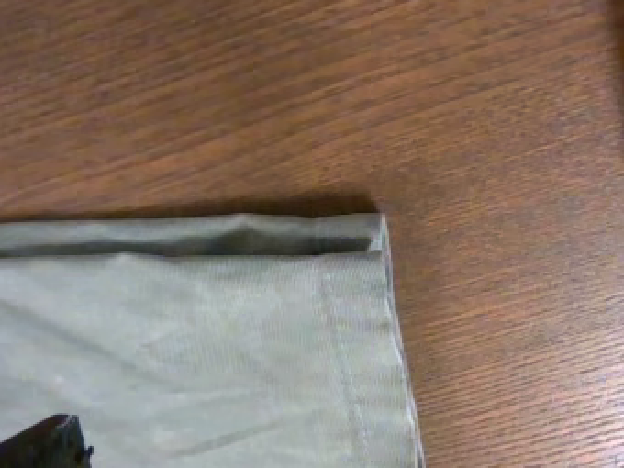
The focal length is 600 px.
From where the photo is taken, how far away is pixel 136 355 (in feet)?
0.700

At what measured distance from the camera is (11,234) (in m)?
0.213

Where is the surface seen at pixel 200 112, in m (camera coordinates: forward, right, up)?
(0.194, -0.035, 0.039)

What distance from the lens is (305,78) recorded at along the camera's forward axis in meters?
0.186

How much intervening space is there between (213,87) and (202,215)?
0.136 ft

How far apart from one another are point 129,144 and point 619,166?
15.6cm

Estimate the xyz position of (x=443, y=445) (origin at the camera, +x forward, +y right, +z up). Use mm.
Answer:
(200, 45, -72)

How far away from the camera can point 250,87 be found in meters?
0.190

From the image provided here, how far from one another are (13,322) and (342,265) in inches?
4.69

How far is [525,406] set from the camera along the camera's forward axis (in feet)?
0.633

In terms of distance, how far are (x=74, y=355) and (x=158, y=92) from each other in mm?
97

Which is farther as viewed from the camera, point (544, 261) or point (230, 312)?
point (230, 312)

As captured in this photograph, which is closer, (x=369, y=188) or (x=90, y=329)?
(x=369, y=188)

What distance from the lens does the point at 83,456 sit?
99 millimetres

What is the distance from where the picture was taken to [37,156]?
206mm

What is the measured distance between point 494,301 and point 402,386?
0.138 ft

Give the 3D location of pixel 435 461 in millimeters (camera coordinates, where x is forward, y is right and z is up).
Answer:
(202, 43, -78)

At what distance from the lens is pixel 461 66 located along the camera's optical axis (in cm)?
17.7

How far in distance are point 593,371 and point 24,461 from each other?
16.8 centimetres

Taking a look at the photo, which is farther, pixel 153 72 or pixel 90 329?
pixel 90 329

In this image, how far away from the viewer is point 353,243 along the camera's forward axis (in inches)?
7.57
